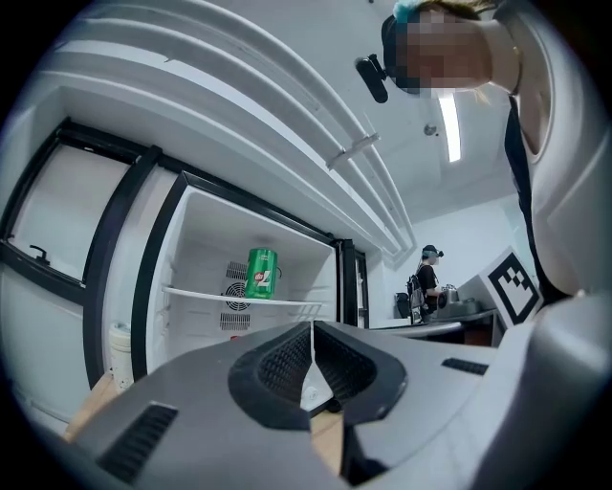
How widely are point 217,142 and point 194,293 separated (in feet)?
2.721

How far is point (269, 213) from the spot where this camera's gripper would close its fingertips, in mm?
226

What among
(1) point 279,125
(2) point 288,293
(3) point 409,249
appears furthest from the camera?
(3) point 409,249

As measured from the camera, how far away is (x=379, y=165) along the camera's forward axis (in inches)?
37.82

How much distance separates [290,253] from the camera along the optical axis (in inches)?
16.36

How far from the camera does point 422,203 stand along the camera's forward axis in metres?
2.526

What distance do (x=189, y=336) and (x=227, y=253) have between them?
0.806ft

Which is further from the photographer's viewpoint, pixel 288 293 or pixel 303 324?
pixel 288 293

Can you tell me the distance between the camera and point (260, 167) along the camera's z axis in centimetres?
80.5

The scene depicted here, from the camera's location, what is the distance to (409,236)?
2067 millimetres

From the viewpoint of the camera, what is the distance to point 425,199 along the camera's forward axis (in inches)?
98.24

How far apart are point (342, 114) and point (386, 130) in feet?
5.407

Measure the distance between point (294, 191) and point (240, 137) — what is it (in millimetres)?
515

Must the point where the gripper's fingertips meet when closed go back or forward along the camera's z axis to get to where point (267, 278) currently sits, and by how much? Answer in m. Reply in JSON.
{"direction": "forward", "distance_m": 0.176}

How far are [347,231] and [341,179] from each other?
0.579 metres

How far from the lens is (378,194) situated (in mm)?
1408

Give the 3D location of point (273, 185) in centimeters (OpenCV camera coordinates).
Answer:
(-23.7, -42.9, 95.0)

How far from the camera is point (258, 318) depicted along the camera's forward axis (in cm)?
41.0

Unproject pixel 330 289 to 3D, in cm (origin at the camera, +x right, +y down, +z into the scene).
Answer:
(6.1, 11.8, 38.2)

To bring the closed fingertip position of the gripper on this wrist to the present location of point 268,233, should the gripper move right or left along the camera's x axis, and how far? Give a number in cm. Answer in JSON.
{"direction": "left", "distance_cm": 9.6}

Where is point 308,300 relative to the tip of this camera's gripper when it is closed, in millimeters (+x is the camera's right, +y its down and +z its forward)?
(-6, 112, 310)

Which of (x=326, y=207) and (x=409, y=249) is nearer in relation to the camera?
(x=326, y=207)

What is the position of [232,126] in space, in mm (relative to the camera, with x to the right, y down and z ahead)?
(-476, -759, 697)

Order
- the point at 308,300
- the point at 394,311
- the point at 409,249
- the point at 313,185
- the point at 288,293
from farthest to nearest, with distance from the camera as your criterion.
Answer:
the point at 409,249 > the point at 394,311 > the point at 313,185 > the point at 288,293 > the point at 308,300

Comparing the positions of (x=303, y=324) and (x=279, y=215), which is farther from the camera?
(x=279, y=215)

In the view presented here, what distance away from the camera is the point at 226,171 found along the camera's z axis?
814 millimetres

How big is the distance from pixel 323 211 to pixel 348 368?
1229mm
